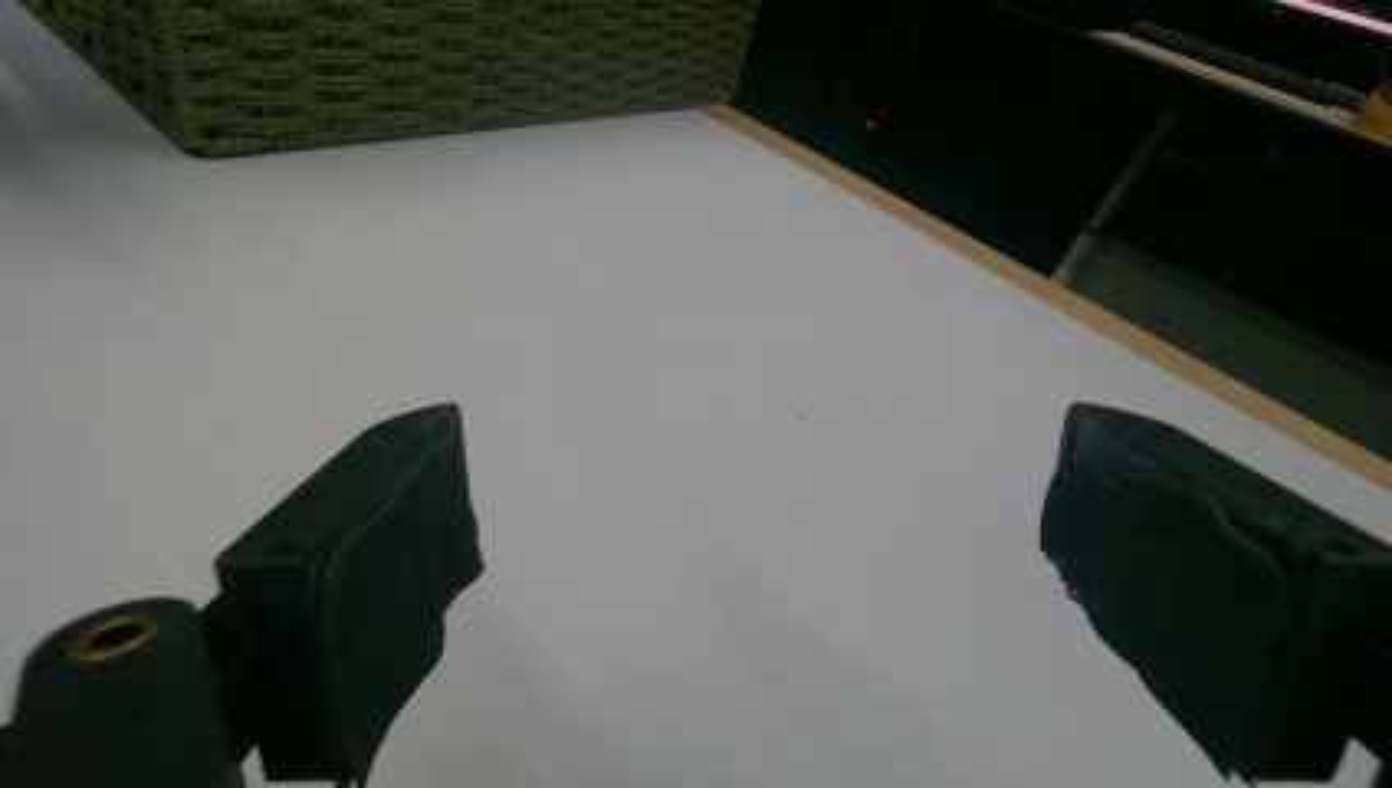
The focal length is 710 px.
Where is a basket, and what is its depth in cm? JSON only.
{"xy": [408, 64], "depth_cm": 34.1}
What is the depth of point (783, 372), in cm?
28.5
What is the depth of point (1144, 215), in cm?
146.9
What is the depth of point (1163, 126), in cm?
135.3
